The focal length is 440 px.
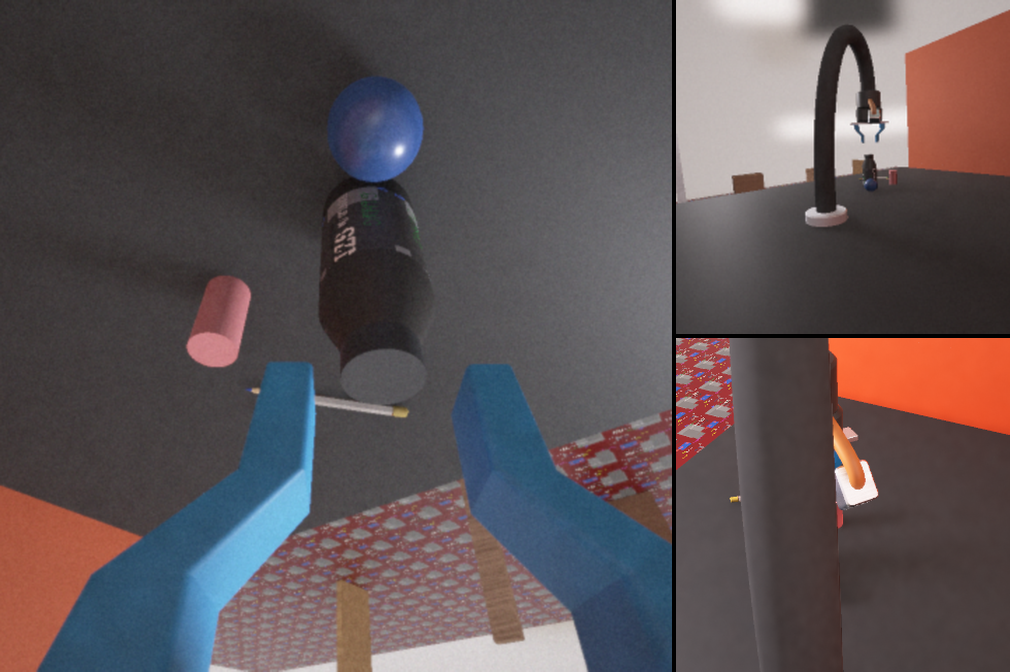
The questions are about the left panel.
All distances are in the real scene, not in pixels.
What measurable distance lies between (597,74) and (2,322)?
35.4 centimetres

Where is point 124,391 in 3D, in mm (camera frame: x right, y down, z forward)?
(-157, 41, 337)

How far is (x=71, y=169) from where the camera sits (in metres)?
0.218

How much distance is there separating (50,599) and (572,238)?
0.600 meters

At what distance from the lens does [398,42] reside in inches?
7.06

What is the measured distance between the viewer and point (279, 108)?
0.197 m

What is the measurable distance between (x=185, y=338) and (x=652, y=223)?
286 millimetres

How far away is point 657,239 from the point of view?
242 mm

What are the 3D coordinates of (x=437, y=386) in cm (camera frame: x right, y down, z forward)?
(7.8, 3.9, 33.3)

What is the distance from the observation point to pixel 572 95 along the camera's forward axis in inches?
7.54

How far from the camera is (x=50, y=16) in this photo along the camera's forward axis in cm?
17.5

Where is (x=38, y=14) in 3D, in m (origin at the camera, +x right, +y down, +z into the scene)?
(-0.114, -0.124, 0.175)

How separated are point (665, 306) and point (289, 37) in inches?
10.61

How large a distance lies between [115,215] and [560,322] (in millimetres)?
273

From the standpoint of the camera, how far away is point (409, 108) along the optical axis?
0.168 meters

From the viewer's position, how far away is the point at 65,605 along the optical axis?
1.614 feet

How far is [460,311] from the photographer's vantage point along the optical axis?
280 millimetres
